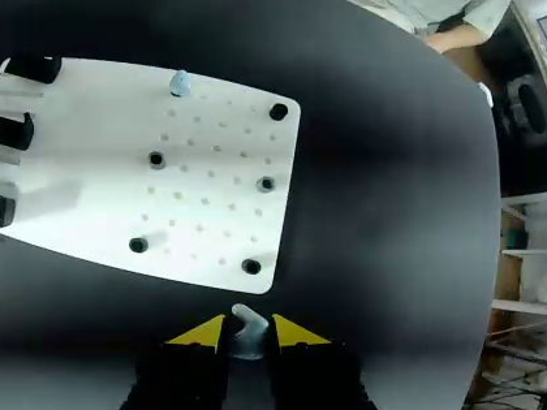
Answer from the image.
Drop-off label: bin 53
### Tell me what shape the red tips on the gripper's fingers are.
The tips are yellow, roughly triangular.

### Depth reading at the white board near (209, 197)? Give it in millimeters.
Approximately 193 mm.

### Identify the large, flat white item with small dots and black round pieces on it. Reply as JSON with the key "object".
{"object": "board"}

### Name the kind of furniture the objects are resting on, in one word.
Table

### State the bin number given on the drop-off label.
Bin 53

